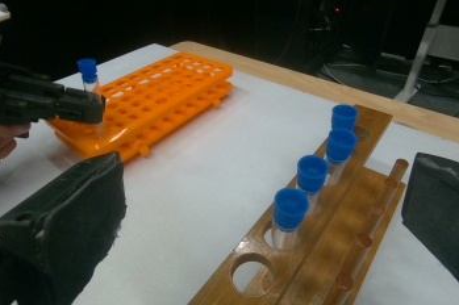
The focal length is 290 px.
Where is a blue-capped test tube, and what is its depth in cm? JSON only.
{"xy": [291, 204], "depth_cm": 14.1}
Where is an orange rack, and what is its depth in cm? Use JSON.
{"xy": [163, 93], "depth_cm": 38.2}
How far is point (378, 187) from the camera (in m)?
0.281
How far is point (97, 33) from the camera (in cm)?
111.3
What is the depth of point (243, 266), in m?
0.242
